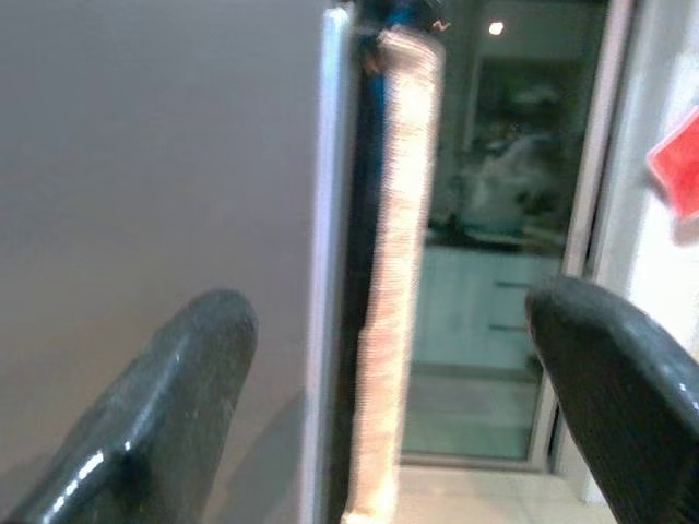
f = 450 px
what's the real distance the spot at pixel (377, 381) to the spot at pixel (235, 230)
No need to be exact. That's roughly 9cm.
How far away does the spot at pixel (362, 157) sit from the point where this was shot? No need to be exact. It's about 16cm away.
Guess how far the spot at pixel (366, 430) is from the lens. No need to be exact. About 19cm from the camera.
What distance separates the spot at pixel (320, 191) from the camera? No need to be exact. Close to 16cm.
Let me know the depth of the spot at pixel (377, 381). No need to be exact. Close to 19cm.
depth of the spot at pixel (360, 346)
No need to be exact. Looks like 18cm.
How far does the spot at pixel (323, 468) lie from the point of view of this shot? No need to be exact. Depth: 19cm.
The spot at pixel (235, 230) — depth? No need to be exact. The camera is 16cm from the spot at pixel (235, 230).
